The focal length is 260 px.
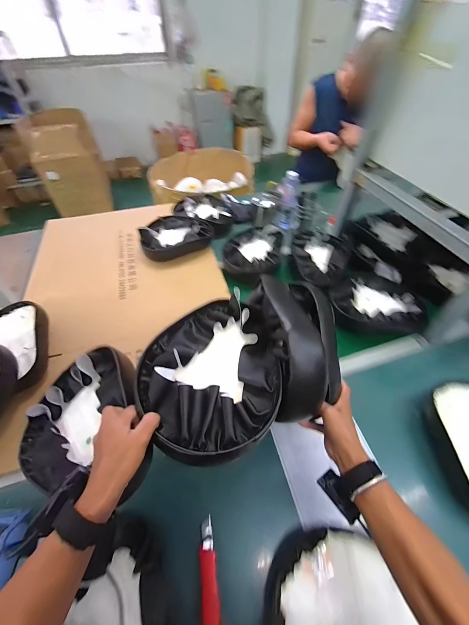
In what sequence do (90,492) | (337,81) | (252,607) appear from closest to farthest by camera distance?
(90,492) → (252,607) → (337,81)

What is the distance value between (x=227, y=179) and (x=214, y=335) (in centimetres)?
163.2

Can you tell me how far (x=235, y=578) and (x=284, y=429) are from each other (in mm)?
285

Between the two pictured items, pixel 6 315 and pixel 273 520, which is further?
pixel 6 315

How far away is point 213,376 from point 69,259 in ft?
3.052

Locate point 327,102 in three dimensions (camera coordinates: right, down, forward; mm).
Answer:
(468, -1059, 1336)

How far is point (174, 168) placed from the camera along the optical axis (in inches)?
67.47

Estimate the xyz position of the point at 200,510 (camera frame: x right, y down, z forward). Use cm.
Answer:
(-7.3, 42.6, 57.0)

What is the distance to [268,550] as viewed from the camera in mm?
525

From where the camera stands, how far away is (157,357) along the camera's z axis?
41.5cm

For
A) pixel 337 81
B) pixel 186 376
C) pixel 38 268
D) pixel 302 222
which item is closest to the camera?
pixel 186 376

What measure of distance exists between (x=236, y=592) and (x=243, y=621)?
0.037 m

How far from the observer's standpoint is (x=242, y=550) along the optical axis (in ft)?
1.742

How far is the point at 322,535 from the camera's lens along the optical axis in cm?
47.3

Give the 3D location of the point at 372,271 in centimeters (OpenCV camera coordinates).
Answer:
(48.7, -14.6, 93.6)

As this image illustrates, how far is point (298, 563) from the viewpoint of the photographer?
45.6 centimetres

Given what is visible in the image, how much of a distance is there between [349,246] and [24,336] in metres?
1.100

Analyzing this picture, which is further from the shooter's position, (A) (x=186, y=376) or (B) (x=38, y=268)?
(B) (x=38, y=268)

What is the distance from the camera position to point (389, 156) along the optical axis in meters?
0.849

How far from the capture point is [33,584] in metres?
0.258

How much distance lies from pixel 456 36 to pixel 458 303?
0.635 meters

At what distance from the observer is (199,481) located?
594 mm

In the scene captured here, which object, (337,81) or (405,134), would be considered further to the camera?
(337,81)
